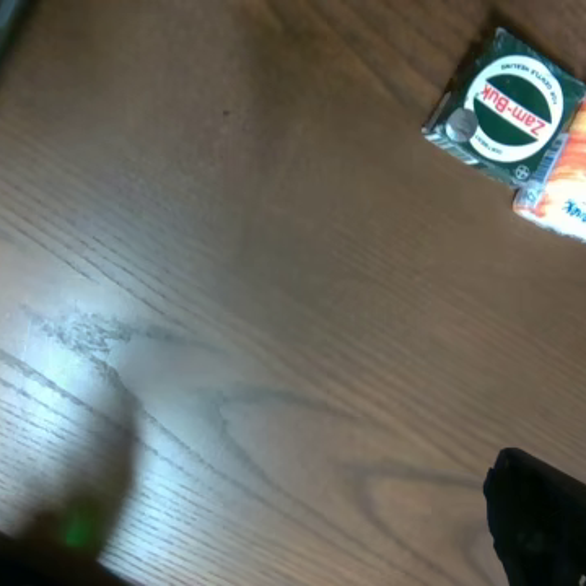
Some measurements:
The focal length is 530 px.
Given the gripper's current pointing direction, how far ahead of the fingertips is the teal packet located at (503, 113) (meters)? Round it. 0.23 meters
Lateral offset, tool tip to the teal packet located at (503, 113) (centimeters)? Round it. right: 15 centimeters
